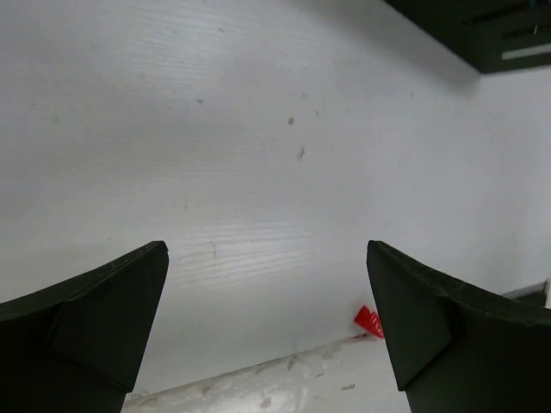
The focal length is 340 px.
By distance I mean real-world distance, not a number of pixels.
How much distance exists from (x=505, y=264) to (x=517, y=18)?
1.041 feet

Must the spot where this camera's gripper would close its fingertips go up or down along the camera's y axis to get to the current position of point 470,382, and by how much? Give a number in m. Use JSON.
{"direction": "down", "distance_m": 0.020}

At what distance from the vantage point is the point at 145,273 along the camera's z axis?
5.01 inches

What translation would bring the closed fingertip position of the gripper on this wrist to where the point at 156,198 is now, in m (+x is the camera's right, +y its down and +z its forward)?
(-0.076, -0.025, 0.075)

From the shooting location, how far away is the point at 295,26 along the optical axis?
24.3 cm

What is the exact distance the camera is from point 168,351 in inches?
9.91

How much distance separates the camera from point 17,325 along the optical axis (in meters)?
0.067

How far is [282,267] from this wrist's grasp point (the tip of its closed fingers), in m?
0.137

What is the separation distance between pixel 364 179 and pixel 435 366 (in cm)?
23.1

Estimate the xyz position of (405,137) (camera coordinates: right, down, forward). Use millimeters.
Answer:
(119, -69, 314)

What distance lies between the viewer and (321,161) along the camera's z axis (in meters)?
0.278

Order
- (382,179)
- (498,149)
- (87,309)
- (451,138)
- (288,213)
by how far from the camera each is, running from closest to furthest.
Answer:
(87,309) → (288,213) → (382,179) → (451,138) → (498,149)

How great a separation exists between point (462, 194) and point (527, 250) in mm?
182

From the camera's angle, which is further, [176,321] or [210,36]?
[176,321]

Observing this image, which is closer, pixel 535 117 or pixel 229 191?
pixel 229 191

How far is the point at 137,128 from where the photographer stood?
0.691 feet

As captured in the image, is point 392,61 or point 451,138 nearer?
point 392,61

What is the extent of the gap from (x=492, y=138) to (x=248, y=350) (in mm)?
346

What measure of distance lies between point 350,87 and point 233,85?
0.332ft

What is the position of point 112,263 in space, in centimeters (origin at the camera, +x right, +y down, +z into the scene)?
(-5.7, 1.8, 11.4)

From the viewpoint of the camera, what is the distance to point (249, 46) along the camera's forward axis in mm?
232

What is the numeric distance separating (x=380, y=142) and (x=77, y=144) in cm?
23.6

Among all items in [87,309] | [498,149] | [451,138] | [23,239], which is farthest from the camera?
[498,149]

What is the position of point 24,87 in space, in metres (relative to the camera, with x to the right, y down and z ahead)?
(-0.138, -0.067, 0.181)

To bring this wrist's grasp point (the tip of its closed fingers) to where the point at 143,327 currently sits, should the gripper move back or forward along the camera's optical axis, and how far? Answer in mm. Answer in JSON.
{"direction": "back", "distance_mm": 24}

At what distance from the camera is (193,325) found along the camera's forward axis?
25.7 cm

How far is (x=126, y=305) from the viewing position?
0.113m
